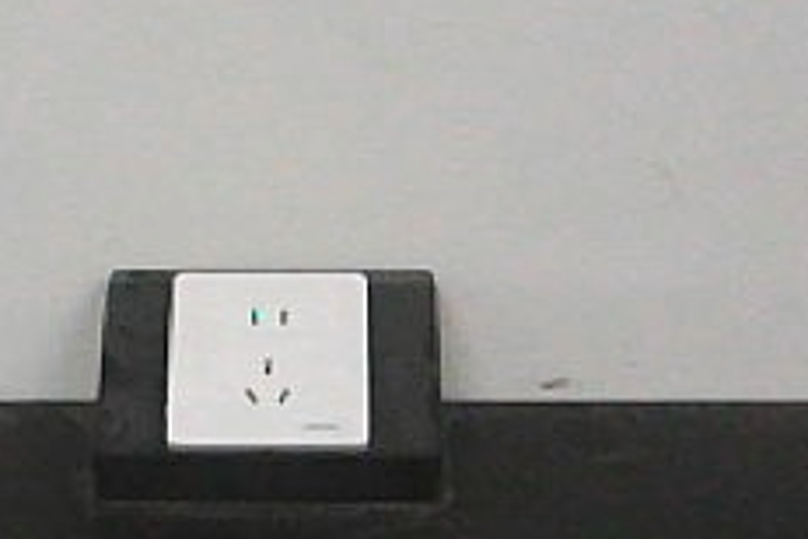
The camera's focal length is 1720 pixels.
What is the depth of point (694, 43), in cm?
72.5
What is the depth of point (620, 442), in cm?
77.1
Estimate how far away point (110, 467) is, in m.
0.727
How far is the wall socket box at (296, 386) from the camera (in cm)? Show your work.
Real span ≈ 14.4 cm
Opposite edges: (103, 386), (438, 386)
Span in the image = 438 - 103 = 335 px
Depth = focal length * real span / span in the image = 1720 * 14.4 / 335 = 73.9 cm
